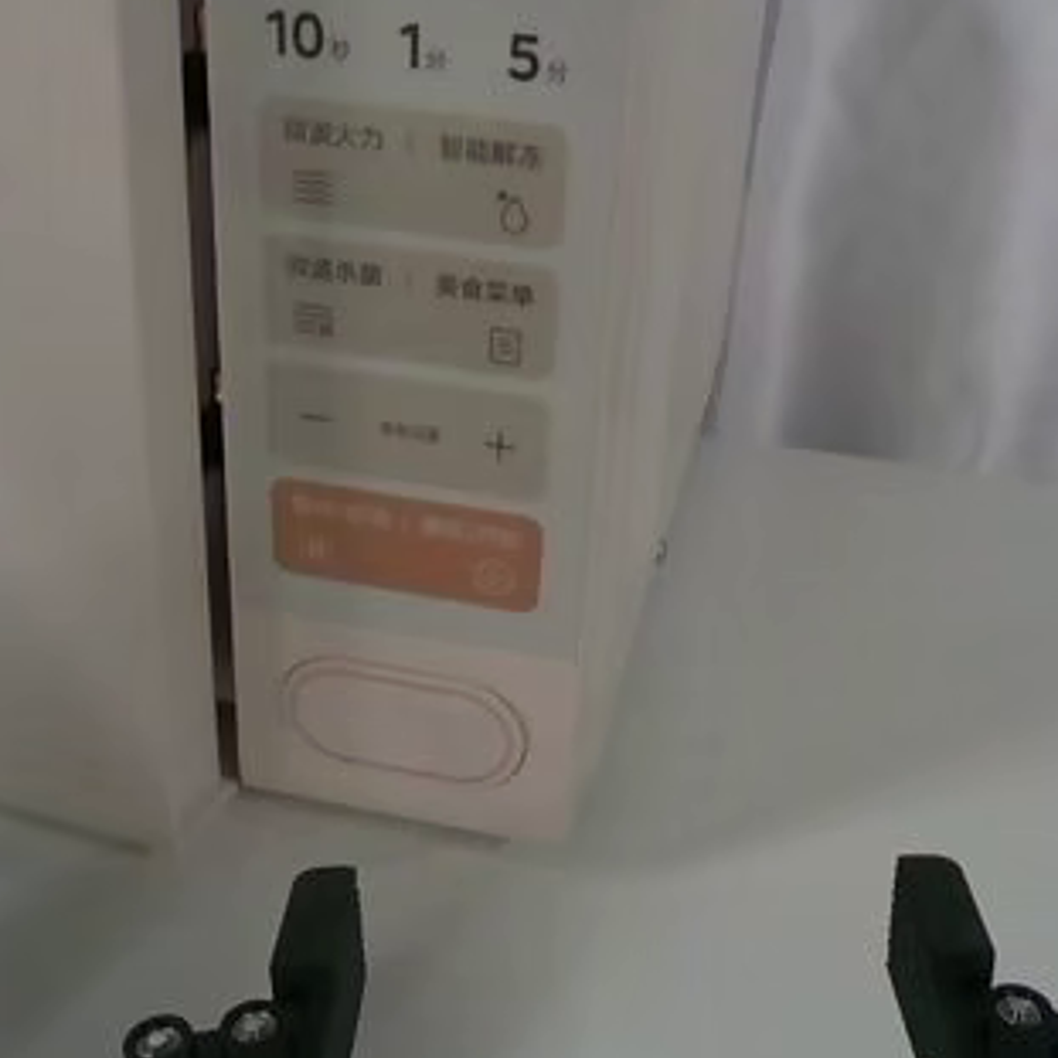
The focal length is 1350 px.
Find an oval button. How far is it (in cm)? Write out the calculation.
Position in the image: (406, 719)
Edge pixels: (285, 699), (526, 744)
Apparent size = √((526 - 285)² + (744 - 699)²) = 245 px
Physical size ≈ 5.7 cm
Depth = focal length · physical size / apparent size = 1350 · 5.7 / 245 = 31.4 cm
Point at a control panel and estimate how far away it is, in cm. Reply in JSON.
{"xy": [413, 246], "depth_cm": 25.3}
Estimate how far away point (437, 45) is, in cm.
23.6
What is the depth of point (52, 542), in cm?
28.9
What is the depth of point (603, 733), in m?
0.35
